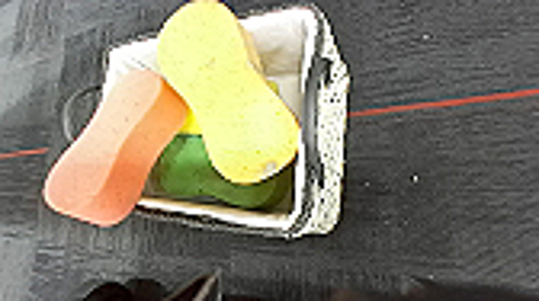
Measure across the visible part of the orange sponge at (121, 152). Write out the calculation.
True span ≈ 10.6 cm
Edges: (87, 127), (146, 171)
Span in pixels = √((146 - 87)² + (171 - 127)²) = 74 px
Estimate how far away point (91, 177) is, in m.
0.35
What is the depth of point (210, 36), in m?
0.32
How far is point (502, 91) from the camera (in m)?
0.38
